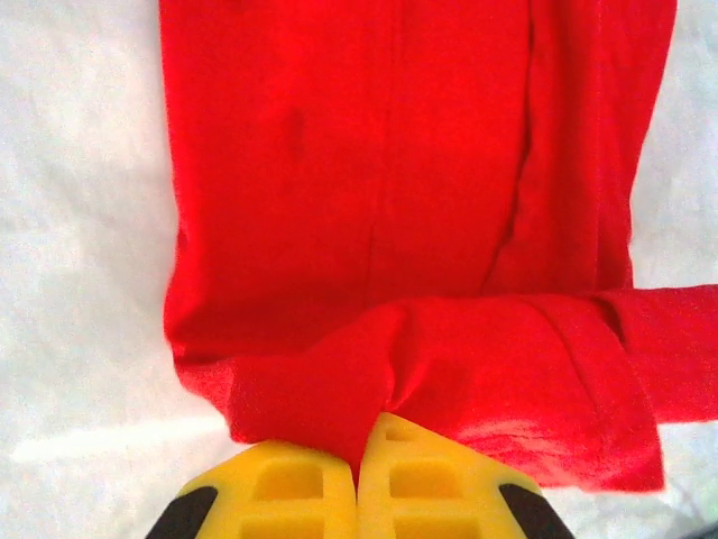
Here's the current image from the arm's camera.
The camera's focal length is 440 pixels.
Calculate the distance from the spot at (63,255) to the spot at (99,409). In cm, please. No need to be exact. around 5cm
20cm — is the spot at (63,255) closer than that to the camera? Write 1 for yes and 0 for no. 1
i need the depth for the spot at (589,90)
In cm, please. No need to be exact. around 21cm
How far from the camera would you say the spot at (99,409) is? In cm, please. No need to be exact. around 15cm
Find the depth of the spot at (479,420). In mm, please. around 127mm
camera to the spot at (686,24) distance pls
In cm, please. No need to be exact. around 27cm
